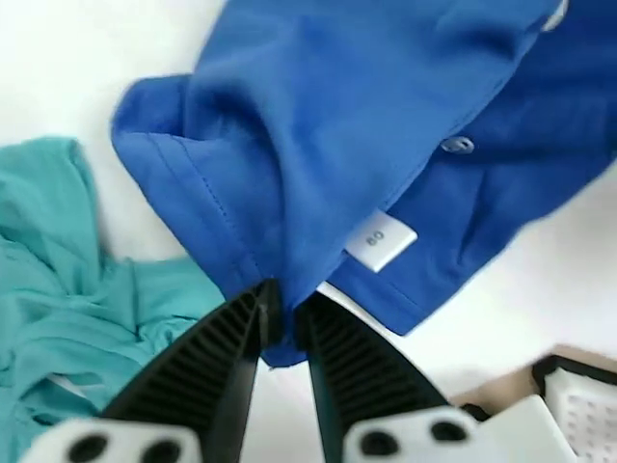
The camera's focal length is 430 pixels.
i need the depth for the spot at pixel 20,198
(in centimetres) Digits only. 20.6
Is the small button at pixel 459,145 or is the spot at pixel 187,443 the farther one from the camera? small button at pixel 459,145
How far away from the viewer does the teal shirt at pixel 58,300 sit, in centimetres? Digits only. 20.8
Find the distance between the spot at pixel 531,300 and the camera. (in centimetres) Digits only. 22.4
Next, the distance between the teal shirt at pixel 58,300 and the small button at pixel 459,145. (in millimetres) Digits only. 199
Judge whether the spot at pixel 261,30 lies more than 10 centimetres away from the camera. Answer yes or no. yes
